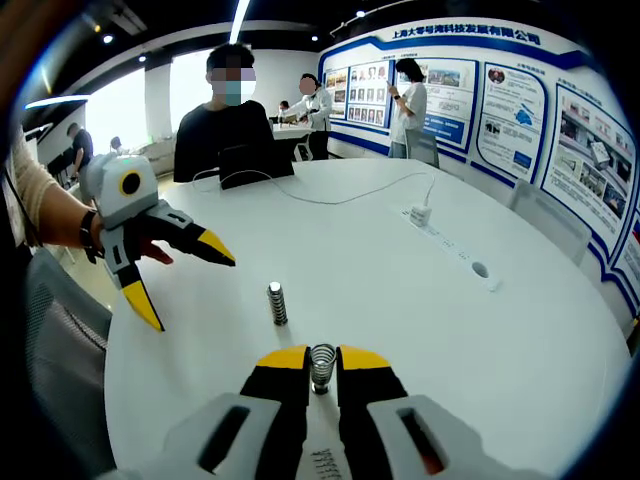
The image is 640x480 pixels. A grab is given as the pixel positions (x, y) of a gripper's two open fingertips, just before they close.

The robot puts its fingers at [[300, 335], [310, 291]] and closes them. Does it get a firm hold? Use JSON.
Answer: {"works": false, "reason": "misses"}

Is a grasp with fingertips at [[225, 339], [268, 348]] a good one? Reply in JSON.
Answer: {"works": false, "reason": "misses"}

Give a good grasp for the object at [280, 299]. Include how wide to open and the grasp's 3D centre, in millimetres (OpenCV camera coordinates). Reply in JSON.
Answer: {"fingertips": [[270, 330], [285, 287]], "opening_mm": 55, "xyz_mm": [-46, 60, 203]}

